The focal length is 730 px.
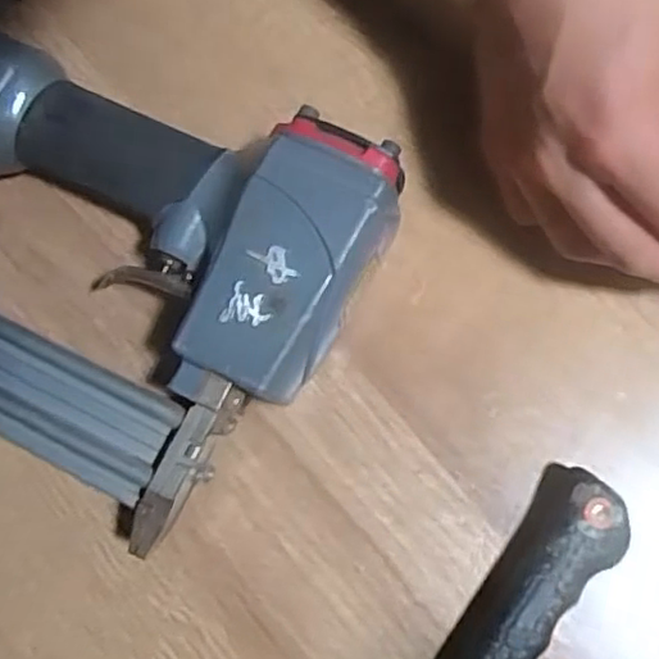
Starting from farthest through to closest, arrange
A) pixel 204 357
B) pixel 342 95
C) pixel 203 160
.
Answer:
pixel 342 95 → pixel 203 160 → pixel 204 357

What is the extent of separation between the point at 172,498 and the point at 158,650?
0.226ft

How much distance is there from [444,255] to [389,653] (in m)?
0.161

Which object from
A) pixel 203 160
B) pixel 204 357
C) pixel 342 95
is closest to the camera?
pixel 204 357

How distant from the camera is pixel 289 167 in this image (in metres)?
0.271

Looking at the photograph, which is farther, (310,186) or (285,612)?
(285,612)

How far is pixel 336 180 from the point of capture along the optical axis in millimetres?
269

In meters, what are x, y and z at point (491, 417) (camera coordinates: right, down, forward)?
(0.069, 0.035, 0.308)

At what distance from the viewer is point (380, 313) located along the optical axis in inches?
12.60

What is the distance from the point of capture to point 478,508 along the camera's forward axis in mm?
299

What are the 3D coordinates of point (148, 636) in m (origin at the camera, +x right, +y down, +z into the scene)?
(-0.068, 0.115, 0.299)

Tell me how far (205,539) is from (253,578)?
0.079 ft

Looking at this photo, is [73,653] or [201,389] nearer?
[201,389]

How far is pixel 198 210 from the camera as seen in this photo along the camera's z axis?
29.0 centimetres

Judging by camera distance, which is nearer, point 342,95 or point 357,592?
point 357,592

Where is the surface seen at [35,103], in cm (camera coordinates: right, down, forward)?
(-11.8, -9.3, 29.6)

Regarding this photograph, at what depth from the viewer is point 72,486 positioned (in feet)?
1.032

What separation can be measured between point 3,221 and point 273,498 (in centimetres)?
17.3

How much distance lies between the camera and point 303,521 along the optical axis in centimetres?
30.3

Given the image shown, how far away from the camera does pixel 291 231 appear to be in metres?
0.264

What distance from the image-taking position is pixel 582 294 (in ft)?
1.036

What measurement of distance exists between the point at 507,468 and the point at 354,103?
177 mm

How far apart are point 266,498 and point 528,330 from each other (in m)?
0.131
